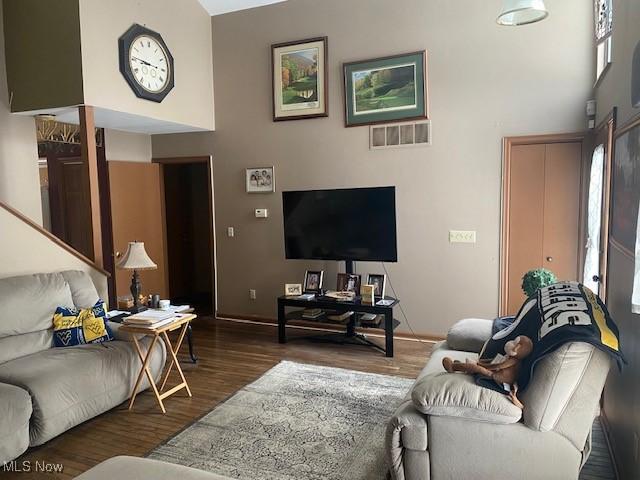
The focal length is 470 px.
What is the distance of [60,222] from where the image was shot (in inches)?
220

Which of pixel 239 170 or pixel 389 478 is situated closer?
pixel 389 478

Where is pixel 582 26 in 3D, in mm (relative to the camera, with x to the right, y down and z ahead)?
(2352, -1913, 4180)

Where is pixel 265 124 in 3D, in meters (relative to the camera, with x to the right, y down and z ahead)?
(-0.65, -1.39, 5.60)

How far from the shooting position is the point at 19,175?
4.75 meters

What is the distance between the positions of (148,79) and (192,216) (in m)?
3.02

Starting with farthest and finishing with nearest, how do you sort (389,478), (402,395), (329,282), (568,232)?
(329,282) → (568,232) → (402,395) → (389,478)

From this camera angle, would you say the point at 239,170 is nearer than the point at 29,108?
No

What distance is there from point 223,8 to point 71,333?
162 inches

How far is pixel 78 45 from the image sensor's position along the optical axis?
411 centimetres

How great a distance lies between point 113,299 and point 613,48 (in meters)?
5.60

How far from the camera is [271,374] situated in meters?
4.09

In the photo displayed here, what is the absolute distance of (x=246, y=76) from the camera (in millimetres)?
5645

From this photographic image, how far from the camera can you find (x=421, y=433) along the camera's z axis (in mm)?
2189

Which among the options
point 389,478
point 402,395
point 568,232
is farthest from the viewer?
point 568,232

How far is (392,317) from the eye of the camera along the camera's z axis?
459 centimetres

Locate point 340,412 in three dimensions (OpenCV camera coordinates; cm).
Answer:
(15, 123, 332)

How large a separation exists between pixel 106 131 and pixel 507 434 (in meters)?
5.38

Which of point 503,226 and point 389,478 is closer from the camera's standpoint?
point 389,478

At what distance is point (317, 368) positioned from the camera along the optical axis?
4215 millimetres

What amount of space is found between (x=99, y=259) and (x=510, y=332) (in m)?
3.62

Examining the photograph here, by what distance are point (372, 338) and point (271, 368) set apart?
136 centimetres

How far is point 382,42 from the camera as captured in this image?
493 cm
